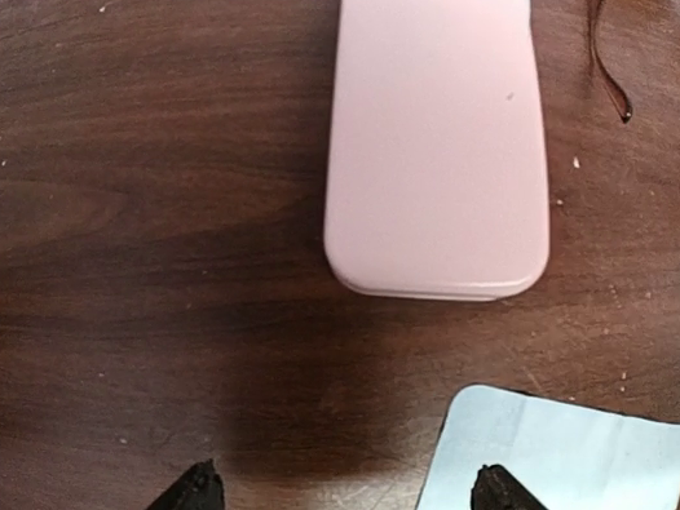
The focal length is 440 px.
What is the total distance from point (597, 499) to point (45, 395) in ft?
0.770

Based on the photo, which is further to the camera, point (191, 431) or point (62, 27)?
point (62, 27)

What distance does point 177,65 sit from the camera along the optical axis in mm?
164

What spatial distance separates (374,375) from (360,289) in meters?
0.037

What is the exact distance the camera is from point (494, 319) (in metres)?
0.155

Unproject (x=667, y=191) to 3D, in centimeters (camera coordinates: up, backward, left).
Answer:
(3.2, -16.9, -15.9)

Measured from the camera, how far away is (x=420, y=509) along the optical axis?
0.466ft

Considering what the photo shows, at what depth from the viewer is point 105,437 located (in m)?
0.140

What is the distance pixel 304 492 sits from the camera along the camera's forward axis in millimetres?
142

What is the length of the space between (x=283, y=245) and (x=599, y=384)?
13.9 cm

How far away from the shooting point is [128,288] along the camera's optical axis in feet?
0.491

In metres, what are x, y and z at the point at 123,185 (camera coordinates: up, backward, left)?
(0.028, -0.155, 0.085)

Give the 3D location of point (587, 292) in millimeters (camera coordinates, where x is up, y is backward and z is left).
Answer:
(-15, -159, -102)

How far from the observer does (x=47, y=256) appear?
0.491 ft

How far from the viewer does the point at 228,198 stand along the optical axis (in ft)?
0.514

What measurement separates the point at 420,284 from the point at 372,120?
52 millimetres

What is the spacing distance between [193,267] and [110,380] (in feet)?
0.178

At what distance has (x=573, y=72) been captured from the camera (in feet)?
0.573

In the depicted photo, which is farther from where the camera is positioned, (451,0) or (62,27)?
(62,27)

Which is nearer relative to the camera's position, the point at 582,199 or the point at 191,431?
the point at 191,431

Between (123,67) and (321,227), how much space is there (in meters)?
0.114
